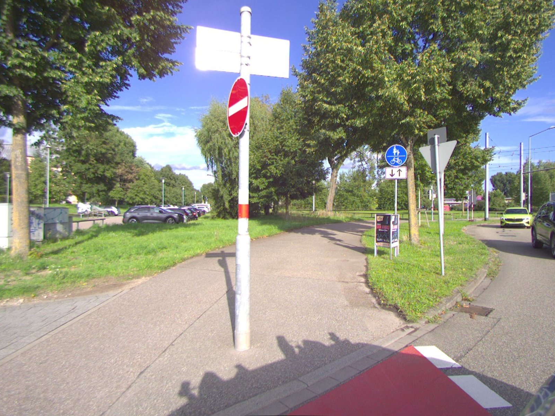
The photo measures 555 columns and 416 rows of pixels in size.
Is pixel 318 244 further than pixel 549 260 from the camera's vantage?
Yes

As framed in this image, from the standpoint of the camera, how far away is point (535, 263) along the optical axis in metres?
8.78

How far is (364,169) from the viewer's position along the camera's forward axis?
35331mm

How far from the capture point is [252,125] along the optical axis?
11.9 feet

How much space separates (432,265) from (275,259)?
3.86 m

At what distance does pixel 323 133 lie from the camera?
1064 cm

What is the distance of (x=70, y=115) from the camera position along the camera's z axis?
24.4 feet

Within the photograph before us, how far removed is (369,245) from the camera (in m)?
11.8

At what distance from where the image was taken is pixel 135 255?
927 centimetres

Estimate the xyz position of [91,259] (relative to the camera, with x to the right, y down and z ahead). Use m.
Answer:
(-4.35, 1.17, 8.20)

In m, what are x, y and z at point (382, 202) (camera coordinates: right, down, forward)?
(23.75, -1.10, 77.10)

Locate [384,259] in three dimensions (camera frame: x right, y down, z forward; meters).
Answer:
(2.80, 1.29, 8.98)

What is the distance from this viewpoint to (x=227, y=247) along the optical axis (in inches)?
443

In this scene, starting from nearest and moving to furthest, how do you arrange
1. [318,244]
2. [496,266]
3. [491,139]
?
[496,266], [318,244], [491,139]

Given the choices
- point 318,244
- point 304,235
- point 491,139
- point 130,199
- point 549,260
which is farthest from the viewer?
point 130,199

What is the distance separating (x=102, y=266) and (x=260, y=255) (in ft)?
13.0

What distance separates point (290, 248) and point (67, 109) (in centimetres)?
711

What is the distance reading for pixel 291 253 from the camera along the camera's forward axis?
1034 cm

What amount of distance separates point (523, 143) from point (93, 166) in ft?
220

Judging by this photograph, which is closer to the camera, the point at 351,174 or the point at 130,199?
the point at 130,199

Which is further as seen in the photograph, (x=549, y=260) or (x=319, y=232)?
(x=319, y=232)

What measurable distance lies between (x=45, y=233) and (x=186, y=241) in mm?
4903

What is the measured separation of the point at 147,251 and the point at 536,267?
393 inches
